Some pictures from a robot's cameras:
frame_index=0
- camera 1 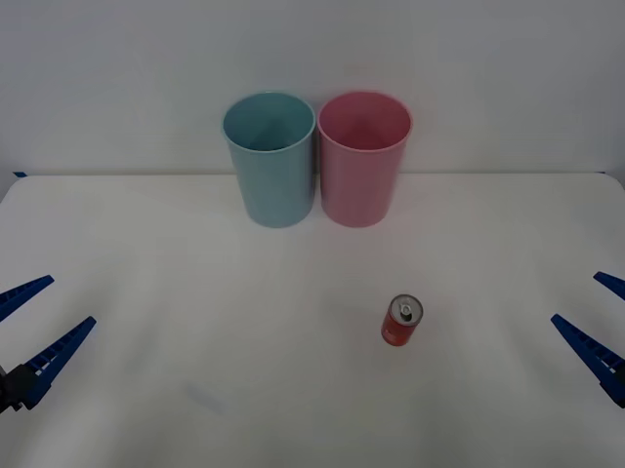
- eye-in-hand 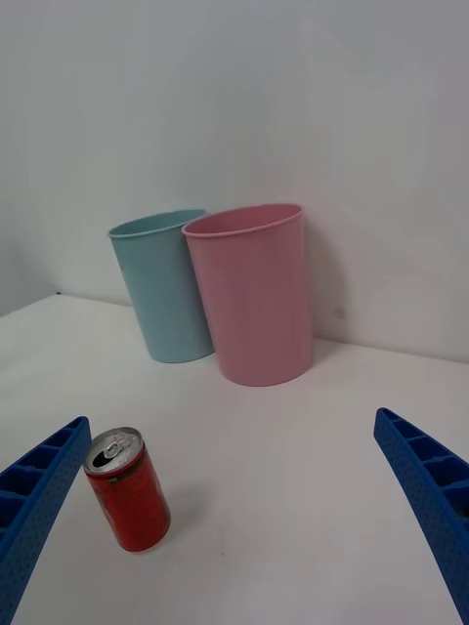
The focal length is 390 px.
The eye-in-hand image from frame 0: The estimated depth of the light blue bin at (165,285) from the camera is 22.7 inches.
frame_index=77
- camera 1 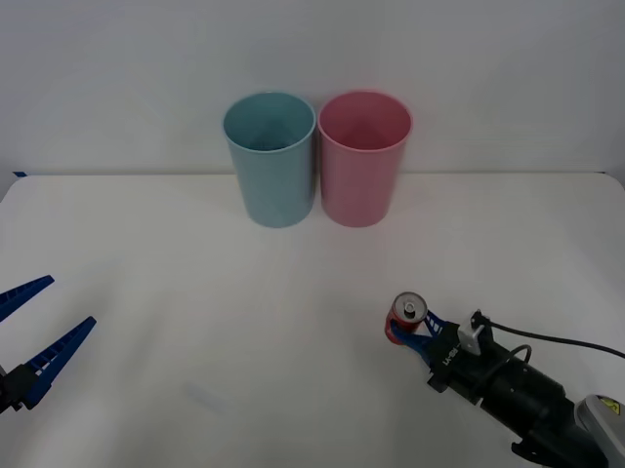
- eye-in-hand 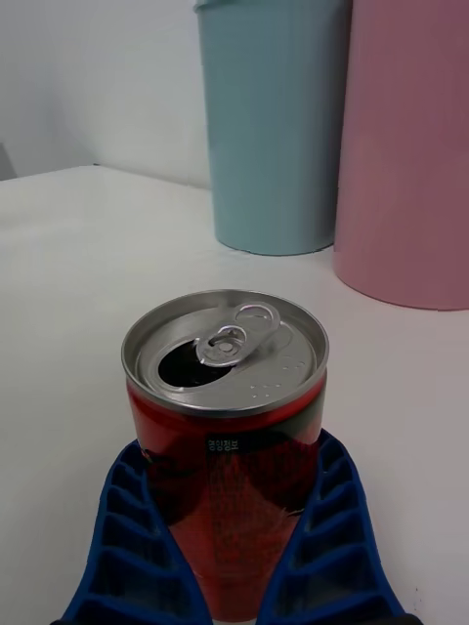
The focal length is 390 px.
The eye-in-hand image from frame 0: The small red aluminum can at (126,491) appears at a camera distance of 12.2 inches.
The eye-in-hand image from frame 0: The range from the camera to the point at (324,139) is 19.5 inches.
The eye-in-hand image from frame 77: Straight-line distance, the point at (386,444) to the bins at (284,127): 10.8 inches.
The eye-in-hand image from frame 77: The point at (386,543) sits 6.1 inches from the camera.
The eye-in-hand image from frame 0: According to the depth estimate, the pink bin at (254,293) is 18.7 inches from the camera.
